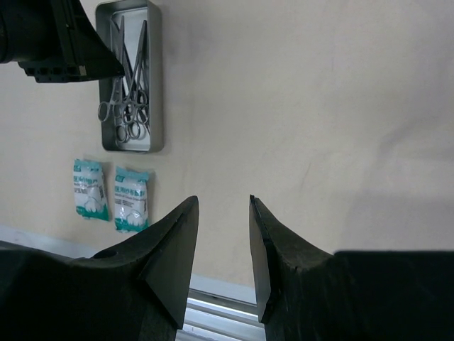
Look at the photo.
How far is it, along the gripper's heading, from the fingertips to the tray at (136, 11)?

Around 0.330 meters

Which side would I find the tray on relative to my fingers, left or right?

Left

